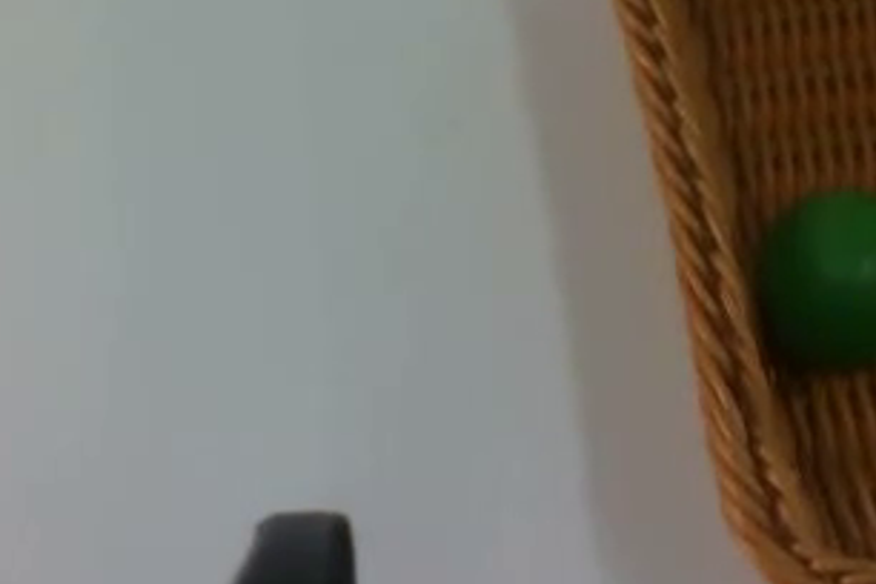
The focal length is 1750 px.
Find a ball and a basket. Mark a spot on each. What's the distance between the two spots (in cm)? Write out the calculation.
Ball: pixel (843, 273), depth ≈ 43.4 cm
Basket: pixel (642, 27), depth ≈ 47.3 cm
Gap across the image ≈ 7.7 cm
Depth gap = 47.3 - 43.4 = 3.9 cm
Total distance = √(gap across the image² + depth gap²) = √(7.7² + 3.9²) = 8.6 cm
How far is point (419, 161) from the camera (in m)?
0.52
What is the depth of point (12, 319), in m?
0.49
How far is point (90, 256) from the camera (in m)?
0.50
